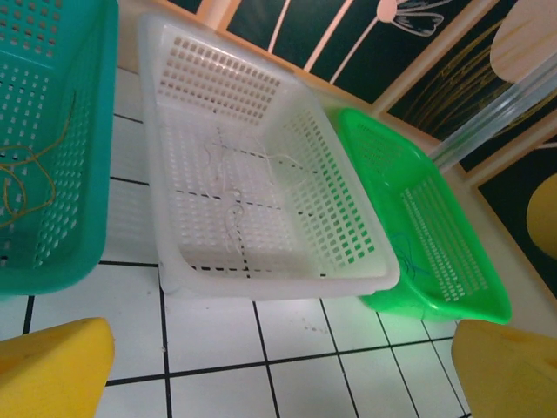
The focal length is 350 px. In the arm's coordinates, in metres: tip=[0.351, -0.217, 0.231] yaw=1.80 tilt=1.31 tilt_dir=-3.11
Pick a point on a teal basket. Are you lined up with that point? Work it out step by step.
Teal basket: at (65, 252)
Spot straight below the gripper: below the picture
Error right in the picture ~ -0.065 m
Error up in the picture ~ 0.084 m
Picture right, in the arm's axes = (cos(yaw), sin(yaw)) = (cos(1.80), sin(1.80)) = (-0.227, 0.974)
Picture up, in the arm's axes = (-sin(yaw), cos(yaw)) = (-0.974, -0.227)
Move = error right * picture right + error up * picture up = -0.065 * (-0.227, 0.974) + 0.084 * (-0.974, -0.227) = (-0.067, -0.082) m
New position = tip + move = (0.351, -0.217) + (-0.067, -0.082) = (0.284, -0.299) m
Length of the move = sqrt((-0.067)**2 + (-0.082)**2) = 0.106 m
Lined up (within 0.02 m)? 0.106 >= 0.02, so no
